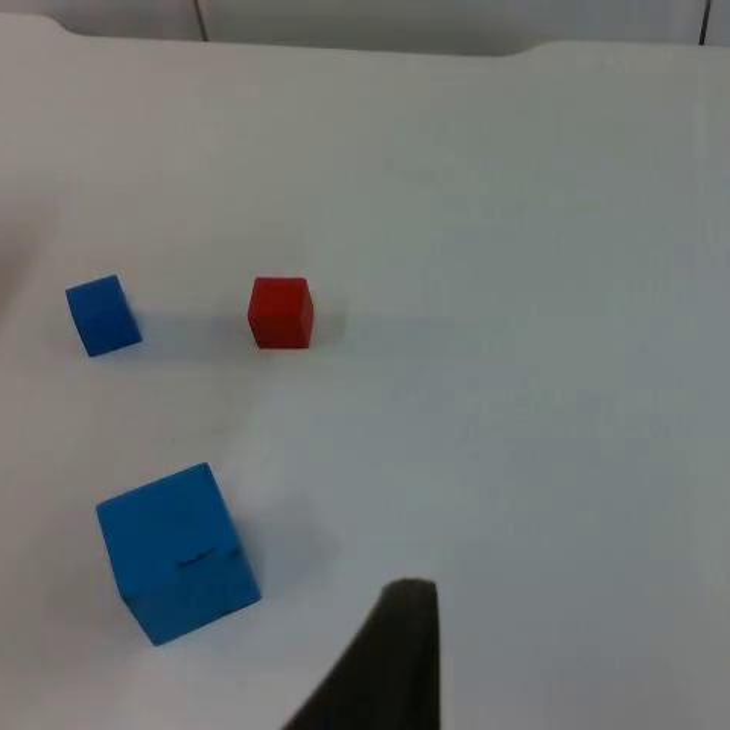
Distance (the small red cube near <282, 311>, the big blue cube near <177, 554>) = 0.163 metres
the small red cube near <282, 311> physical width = 0.036 metres
